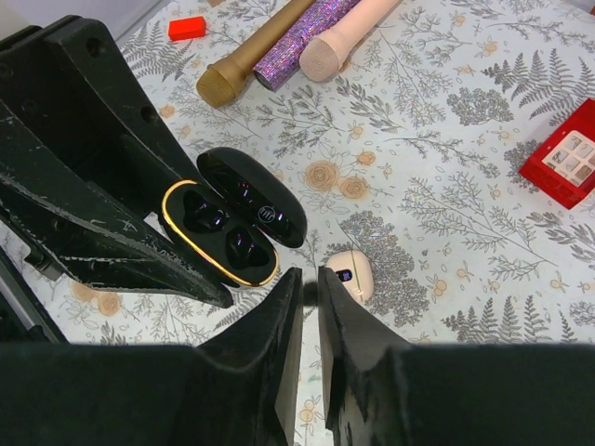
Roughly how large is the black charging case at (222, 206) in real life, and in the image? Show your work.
Physical size ≈ 4.5 cm
Edge pixels: (193, 180), (277, 255)
Size in the image = √((277 - 193)² + (255 - 180)²) = 113 px
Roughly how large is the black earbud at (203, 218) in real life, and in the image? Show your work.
Physical size ≈ 1.6 cm
Edge pixels: (185, 206), (220, 230)
Size in the image = √((220 - 185)² + (230 - 206)²) = 42 px
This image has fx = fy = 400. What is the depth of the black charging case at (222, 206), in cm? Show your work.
Distance = focal length · physical size / size in the image = 400 · 4.5 / 113 = 15.9 cm
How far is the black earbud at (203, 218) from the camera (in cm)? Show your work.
Distance = focal length · physical size / size in the image = 400 · 1.6 / 42 = 15.2 cm
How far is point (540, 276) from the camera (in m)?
0.395
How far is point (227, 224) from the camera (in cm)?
16.1
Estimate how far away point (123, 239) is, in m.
0.160
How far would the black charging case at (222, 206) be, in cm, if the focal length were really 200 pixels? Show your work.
Distance = focal length · physical size / size in the image = 200 · 4.5 / 113 = 8.0 cm
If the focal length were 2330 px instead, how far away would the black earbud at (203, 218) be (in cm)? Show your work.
Distance = focal length · physical size / size in the image = 2330 · 1.6 / 42 = 88.8 cm
